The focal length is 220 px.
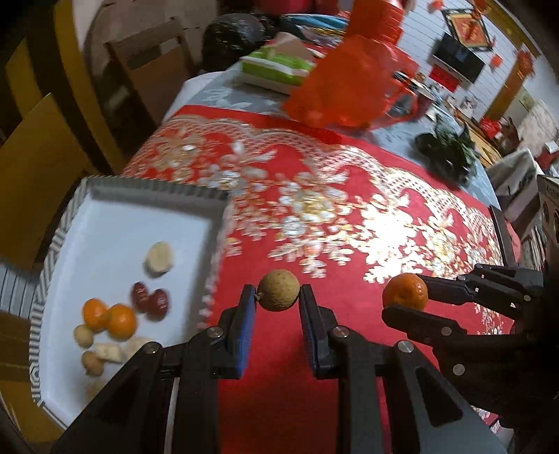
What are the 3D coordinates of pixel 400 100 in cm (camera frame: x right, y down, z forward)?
(28.8, -31.6, 37.1)

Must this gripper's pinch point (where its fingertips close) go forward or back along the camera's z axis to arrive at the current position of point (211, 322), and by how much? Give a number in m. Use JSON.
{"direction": "forward", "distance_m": 0.053}

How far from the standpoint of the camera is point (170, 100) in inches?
24.46

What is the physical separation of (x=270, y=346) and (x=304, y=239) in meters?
0.12

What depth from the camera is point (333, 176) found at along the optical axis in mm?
281

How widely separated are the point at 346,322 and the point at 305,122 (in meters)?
0.31

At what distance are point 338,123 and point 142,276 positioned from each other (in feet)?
1.19

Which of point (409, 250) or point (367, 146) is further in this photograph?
point (367, 146)

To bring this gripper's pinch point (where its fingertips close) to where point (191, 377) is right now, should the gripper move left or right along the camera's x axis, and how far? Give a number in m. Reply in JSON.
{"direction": "left", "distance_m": 0.027}

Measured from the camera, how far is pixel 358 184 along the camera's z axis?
0.28 metres

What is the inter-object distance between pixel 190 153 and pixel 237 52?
69.4cm

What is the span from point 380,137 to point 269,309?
402mm

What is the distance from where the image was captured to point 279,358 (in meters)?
0.18

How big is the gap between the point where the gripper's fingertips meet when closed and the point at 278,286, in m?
0.02

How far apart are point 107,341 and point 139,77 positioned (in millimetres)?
726

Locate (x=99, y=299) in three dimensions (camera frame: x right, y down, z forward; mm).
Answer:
(-198, 72, 169)

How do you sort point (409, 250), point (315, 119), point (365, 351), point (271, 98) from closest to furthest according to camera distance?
point (365, 351)
point (409, 250)
point (315, 119)
point (271, 98)

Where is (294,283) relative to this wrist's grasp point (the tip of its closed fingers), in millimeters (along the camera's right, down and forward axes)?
(10, -8, -15)

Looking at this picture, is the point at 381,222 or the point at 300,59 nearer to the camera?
the point at 381,222

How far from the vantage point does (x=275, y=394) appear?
15.9cm

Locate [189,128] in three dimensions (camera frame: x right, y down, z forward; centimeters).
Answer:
(-14.4, -17.6, 30.0)

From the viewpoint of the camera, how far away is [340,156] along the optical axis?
0.30 meters

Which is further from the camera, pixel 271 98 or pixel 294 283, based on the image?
pixel 271 98

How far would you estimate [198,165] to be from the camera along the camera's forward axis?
0.27 m

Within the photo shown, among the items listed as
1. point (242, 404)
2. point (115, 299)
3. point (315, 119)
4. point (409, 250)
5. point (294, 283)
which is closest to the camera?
point (294, 283)

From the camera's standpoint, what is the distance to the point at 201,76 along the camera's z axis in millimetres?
650

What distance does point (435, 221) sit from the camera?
0.27 meters
